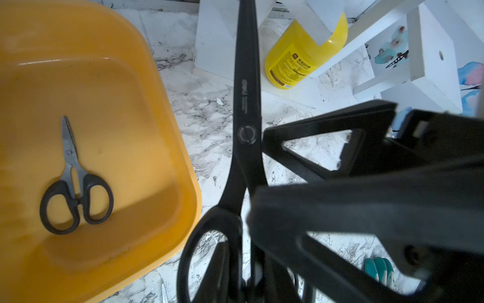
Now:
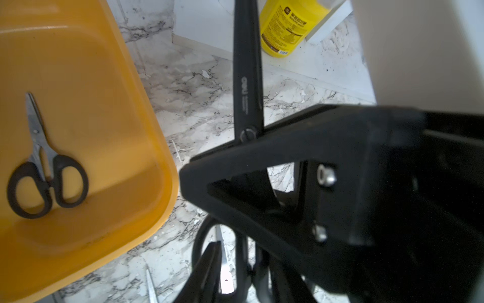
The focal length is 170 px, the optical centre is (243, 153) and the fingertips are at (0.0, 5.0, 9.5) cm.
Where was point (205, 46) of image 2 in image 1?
[220, 76]
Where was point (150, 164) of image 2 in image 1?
[169, 183]
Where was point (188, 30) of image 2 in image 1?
[206, 63]
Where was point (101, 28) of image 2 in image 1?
[133, 61]
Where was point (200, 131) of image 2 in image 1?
[213, 153]
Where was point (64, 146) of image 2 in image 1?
[93, 166]
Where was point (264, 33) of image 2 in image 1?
[273, 70]
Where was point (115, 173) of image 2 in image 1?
[138, 191]
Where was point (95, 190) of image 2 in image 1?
[119, 206]
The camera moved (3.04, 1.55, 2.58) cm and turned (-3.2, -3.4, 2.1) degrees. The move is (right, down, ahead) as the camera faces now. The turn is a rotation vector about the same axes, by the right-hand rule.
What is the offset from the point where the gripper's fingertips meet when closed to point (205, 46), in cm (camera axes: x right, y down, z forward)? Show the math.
Match in image 1: (220, 76)
Lens distortion: small
Without the rotation = (220, 76) rotated by (3.2, 3.4, -2.1) degrees = (227, 66)
Shift in x = 227 - 205 = 22 px
Pixels from centre = 227 - 243 = -16 px
Depth = (focal length * move right - pixels from centre * move ahead) / shift = (170 * 3.04 - (-16) * 2.58) / 22 = (516.8 - (-41.28)) / 22 = 558.08 / 22 = 25.4 cm
Right of the camera ~ -5.7 cm
Down from the camera ~ -15.0 cm
Offset = (right, down, depth) - fingertips = (-5.7, -15.0, 25.4) - (0.0, 5.0, 9.5) = (-5.7, -20.0, 15.9) cm
Would closing now pinch that exact spot? no
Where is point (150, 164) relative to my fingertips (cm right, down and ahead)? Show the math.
Match in image 1: (169, 183)
Lens distortion: small
Without the rotation = (169, 183) rotated by (3.2, 3.4, -2.1) degrees = (182, 175)
Shift in x = 182 - 150 = 32 px
Pixels from centre = 182 - 243 = -61 px
Depth = (focal length * move right - pixels from centre * move ahead) / shift = (170 * 3.04 - (-61) * 2.58) / 32 = (516.8 - (-157.38)) / 32 = 674.18 / 32 = 21.1 cm
Right of the camera = (x - centre x) * depth / focal length = (150 - 243) * 21.1 / 170 = -11.5 cm
Down from the camera = (y - centre y) * depth / focal length = (164 - 153) * 21.1 / 170 = 1.4 cm
Offset = (right, down, depth) - fingertips = (-11.5, 1.4, 21.1) - (0.0, 5.0, 9.5) = (-11.5, -3.6, 11.6) cm
Would closing now pinch that exact spot? no
